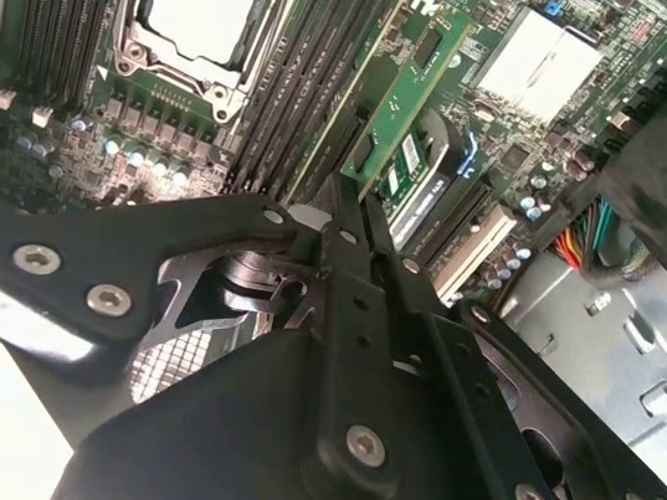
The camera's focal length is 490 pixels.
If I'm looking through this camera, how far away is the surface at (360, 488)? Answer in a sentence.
The z-distance from the camera to the surface at (360, 488) is 6.2 centimeters.

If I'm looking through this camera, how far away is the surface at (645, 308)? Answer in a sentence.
The z-distance from the camera to the surface at (645, 308) is 23.1 centimeters.

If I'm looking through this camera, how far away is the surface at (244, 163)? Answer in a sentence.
The z-distance from the camera to the surface at (244, 163) is 28.0 centimeters.

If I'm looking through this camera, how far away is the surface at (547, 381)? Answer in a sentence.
The z-distance from the camera to the surface at (547, 381) is 11.1 centimeters.

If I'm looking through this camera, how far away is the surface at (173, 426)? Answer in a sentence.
The z-distance from the camera to the surface at (173, 426) is 6.4 centimeters.

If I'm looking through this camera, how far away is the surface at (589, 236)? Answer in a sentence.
The z-distance from the camera to the surface at (589, 236) is 25.9 centimeters.

